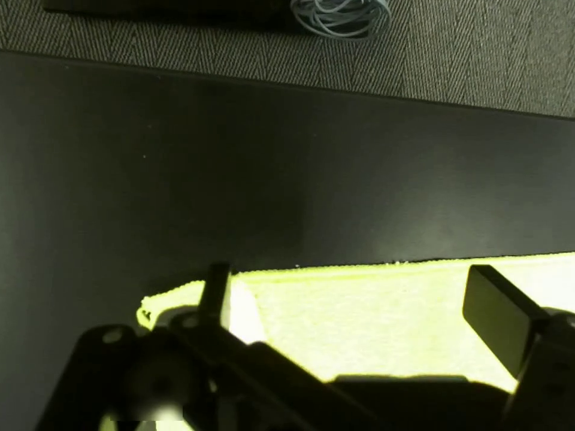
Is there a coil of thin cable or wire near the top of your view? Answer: Yes, a loose grey coil lies at the top edge.
Tell me if the point near 245,312 is nearer to the camera than 320mm. Return a boolean. Answer: True
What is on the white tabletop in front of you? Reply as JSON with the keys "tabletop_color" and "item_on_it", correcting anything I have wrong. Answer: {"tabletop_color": "black, not white", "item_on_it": "a yellow cloth"}
What's the distance to the spot at 162,135 from the camera position, in mm? Answer: 200mm.
Quick sanity check: the spot at 492,76 more than 700mm out from the camera? Return a boolean. Answer: True
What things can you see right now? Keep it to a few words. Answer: Yellow cloth, black table, grey carpet, coiled cable, black gripper fingers.
From where the camera is, is the spot at 209,27 the more distant one compared to the yellow cloth near 360,319? Return a boolean. Answer: True
